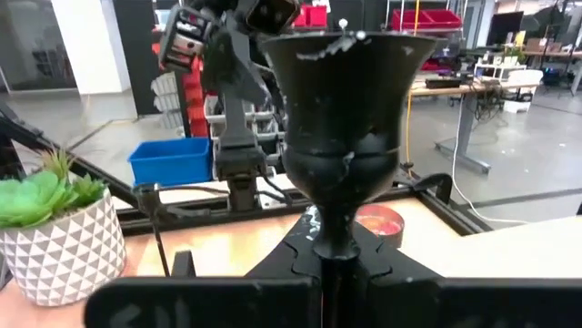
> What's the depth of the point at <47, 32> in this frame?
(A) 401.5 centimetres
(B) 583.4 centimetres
A
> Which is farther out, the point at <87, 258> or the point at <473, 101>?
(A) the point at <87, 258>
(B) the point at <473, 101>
B
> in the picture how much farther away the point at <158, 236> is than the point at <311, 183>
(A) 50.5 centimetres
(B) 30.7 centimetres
B
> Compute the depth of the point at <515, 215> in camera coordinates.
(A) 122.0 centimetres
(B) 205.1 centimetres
B
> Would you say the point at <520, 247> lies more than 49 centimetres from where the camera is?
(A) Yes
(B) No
B
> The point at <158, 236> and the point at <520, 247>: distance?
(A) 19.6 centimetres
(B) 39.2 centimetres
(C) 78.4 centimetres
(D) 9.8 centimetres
B
